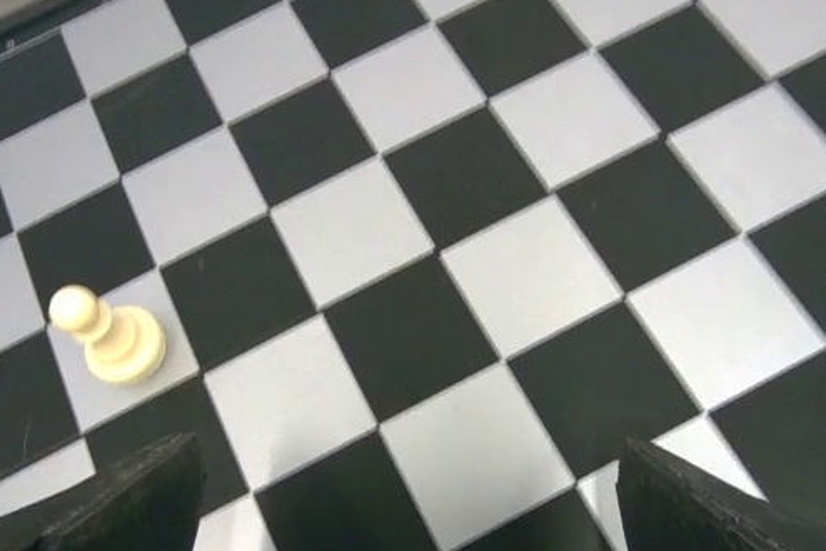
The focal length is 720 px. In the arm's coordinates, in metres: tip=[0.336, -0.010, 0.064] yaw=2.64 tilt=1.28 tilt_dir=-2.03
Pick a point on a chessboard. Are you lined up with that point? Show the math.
Chessboard: pixel (518, 216)
Going straight down, the gripper lands at: (421, 488)
Error right in the picture ~ 0.026 m
Error up in the picture ~ 0.073 m
Picture right, in the arm's axes = (cos(yaw), sin(yaw)) = (cos(2.64), sin(2.64)) = (-0.877, 0.481)
Picture up, in the arm's axes = (-sin(yaw), cos(yaw)) = (-0.481, -0.877)
Move = error right * picture right + error up * picture up = 0.026 * (-0.877, 0.481) + 0.073 * (-0.481, -0.877) = (-0.058, -0.052) m
New position = tip + move = (0.336, -0.010) + (-0.058, -0.052) = (0.278, -0.062) m
Distance to move = sqrt((-0.058)**2 + (-0.052)**2) = 0.078 m
Lined up (within 0.02 m)? 0.078 >= 0.02, so no
